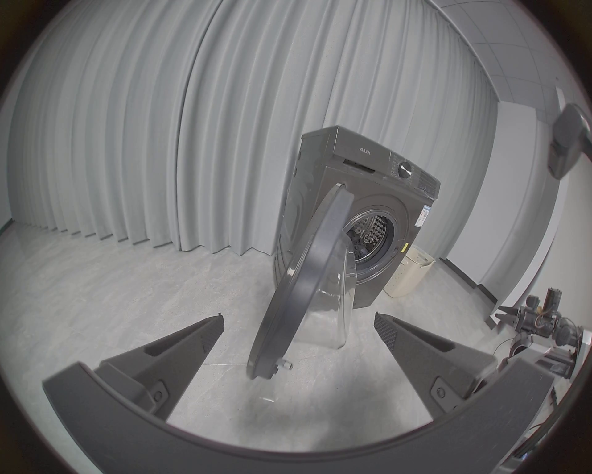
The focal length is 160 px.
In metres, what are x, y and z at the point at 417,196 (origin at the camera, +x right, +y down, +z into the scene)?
(0.515, -0.168, 0.562)

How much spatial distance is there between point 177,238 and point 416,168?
52.91 inches

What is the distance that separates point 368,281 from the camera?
0.78 meters

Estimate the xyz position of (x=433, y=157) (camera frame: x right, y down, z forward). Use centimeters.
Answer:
(123.1, -70.2, 105.6)

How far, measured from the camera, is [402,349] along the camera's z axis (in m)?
0.06

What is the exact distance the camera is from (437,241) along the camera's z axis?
1.69m

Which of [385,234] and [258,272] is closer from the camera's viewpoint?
[385,234]

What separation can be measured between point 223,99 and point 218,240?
0.86m

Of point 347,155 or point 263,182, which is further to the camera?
point 263,182

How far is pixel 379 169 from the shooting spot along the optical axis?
18.44 inches

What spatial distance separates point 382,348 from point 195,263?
4.024 ft

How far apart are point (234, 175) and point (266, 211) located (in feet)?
1.00

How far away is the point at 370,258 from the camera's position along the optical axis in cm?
77.3

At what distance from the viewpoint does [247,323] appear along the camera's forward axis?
69.1cm

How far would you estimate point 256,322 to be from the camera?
0.71 m

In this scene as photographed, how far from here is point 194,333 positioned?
0.07 meters

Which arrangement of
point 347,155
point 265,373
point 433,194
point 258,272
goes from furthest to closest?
1. point 258,272
2. point 433,194
3. point 347,155
4. point 265,373

